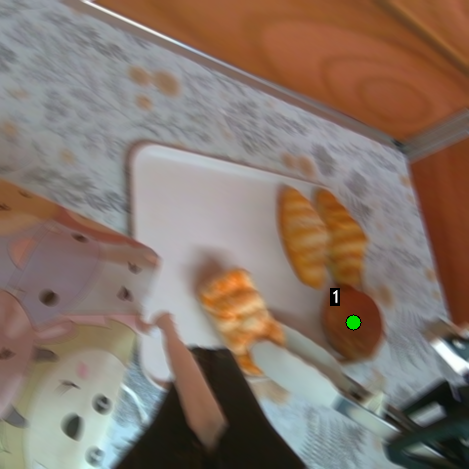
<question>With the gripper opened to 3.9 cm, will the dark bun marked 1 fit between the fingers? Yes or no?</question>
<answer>no</answer>
